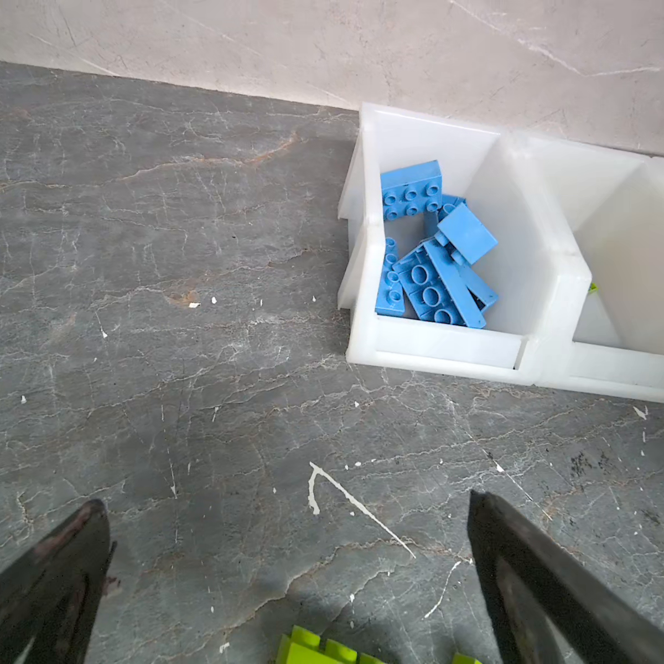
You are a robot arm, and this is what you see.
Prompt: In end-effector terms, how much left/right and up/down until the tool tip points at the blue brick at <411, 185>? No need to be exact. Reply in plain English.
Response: Depth aside, aligning with the blue brick at <411, 185> needs a move of 94 millimetres right and 41 millimetres up.

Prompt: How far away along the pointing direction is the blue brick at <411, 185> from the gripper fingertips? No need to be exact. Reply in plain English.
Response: Projected onto the approach axis, the distance from the fingertips to the blue brick at <411, 185> comes to 239 millimetres.

